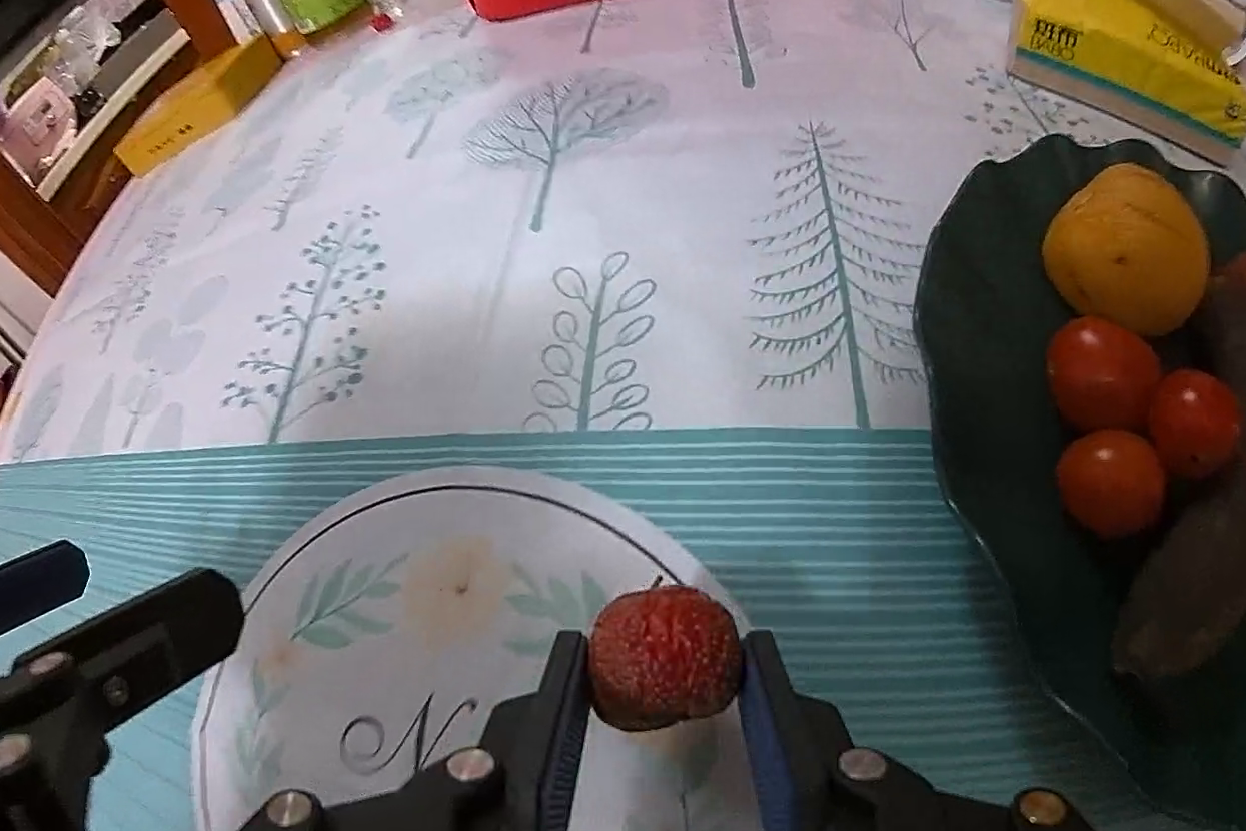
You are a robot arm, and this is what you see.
the bumpy red lychee width (m) ... 0.028
more remote of the bumpy red lychee and the dark green leaf-shaped plate ... dark green leaf-shaped plate
